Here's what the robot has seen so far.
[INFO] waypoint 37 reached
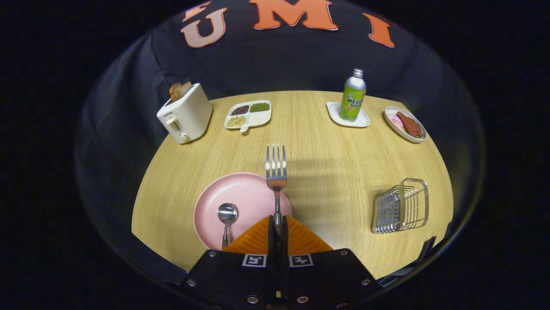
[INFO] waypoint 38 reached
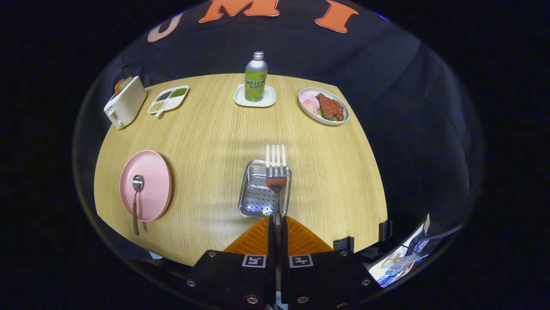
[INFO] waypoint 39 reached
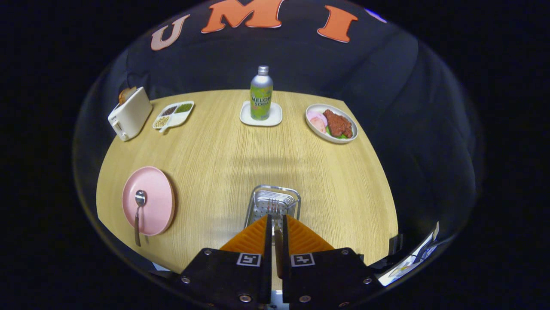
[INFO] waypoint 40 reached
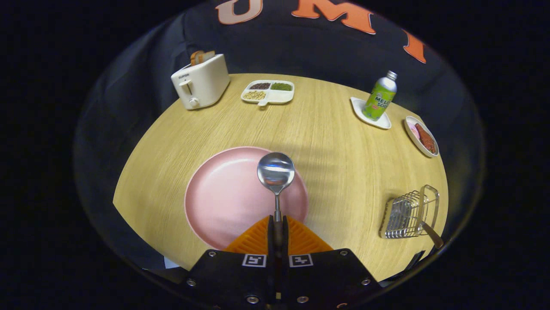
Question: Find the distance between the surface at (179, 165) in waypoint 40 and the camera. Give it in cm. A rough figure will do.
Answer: roughly 27 cm

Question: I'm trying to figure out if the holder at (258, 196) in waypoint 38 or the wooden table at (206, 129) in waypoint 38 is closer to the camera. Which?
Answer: the holder

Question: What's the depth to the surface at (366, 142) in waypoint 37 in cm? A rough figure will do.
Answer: roughly 35 cm

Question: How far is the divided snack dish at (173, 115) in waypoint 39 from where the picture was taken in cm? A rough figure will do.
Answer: roughly 41 cm

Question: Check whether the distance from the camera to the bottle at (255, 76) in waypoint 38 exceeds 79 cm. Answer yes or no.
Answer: no

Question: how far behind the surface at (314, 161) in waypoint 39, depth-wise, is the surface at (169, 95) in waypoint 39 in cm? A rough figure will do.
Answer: roughly 24 cm

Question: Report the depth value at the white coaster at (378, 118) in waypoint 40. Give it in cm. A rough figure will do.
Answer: roughly 35 cm

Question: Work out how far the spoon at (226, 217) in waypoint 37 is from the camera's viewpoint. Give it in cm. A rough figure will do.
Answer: roughly 25 cm

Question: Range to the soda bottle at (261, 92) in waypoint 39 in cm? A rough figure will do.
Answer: roughly 34 cm

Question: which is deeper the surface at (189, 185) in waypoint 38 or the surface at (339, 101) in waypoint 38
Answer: the surface at (339, 101) in waypoint 38

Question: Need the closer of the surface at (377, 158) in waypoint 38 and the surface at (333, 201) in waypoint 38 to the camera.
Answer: the surface at (333, 201) in waypoint 38

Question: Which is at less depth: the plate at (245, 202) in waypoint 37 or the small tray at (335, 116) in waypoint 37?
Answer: the plate

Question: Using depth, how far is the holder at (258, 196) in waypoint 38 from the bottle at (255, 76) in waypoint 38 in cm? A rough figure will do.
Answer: roughly 35 cm

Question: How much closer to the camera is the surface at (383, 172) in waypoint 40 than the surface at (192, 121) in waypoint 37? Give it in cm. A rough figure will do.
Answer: 12 cm

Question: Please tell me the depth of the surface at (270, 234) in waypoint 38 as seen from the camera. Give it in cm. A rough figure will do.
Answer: roughly 10 cm

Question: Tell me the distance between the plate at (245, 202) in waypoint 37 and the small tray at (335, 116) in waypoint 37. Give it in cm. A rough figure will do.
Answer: roughly 41 cm

